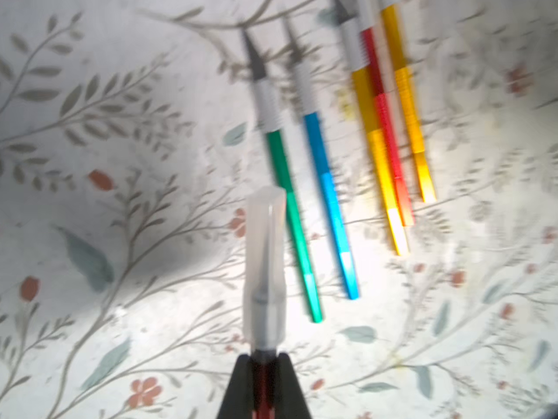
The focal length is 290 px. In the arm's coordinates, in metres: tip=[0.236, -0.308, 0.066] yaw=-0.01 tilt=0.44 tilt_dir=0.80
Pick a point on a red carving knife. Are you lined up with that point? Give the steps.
Red carving knife: pixel (262, 416)
Where the gripper would land: (230, 301)
Gap right in the image ≈ -0.005 m (measured in the arm's xy plane; from this camera angle, the point appears right of the landing spot)
Gap up in the image ≈ -0.001 m
Image right, in the arm's axes = (cos(yaw), sin(yaw)) = (cos(-0.01), sin(-0.01)) = (1.000, -0.010)
Image up, in the arm's axes = (-sin(yaw), cos(yaw)) = (0.010, 1.000)
Move = gap right · image right + gap up · image up = -0.005 · (1.000, -0.010) + (-0.001) · (0.010, 1.000) = (-0.005, -0.001) m
Goal = tip + move = (0.236, -0.308) + (-0.005, -0.001) = (0.231, -0.309) m
Distance to move = √((-0.005)² + (-0.001)²) = 0.005 m
Lined up (within 0.02 m)? 0.005 < 0.02, so yes
